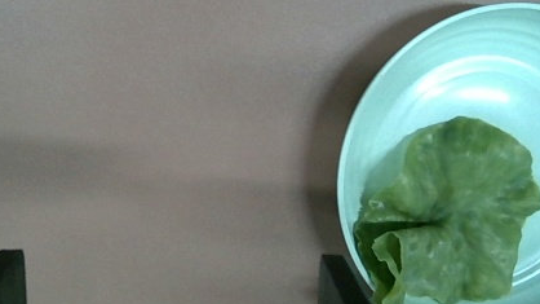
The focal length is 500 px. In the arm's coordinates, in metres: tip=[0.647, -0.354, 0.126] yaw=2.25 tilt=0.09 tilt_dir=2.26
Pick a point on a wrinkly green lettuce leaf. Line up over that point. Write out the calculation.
Wrinkly green lettuce leaf: at (448, 202)
Going straight down, the gripper lands at: (167, 176)
Offset right in the picture ≈ 0.165 m
Offset up in the picture ≈ -0.018 m
Picture right, in the arm's axes = (cos(yaw), sin(yaw)) = (cos(2.25), sin(2.25)) = (-0.628, 0.778)
Picture up, in the arm's axes = (-sin(yaw), cos(yaw)) = (-0.778, -0.628)
Move = offset right × picture right + offset up × picture up = 0.165 × (-0.628, 0.778) + (-0.018) × (-0.778, -0.628) = (-0.090, 0.140) m
New position = tip + move = (0.647, -0.354) + (-0.090, 0.140) = (0.557, -0.214) m
Length of the move = √((-0.090)² + 0.140²) = 0.166 m
Lined up to begin with (within 0.02 m)? 0.166 ≥ 0.02, so no
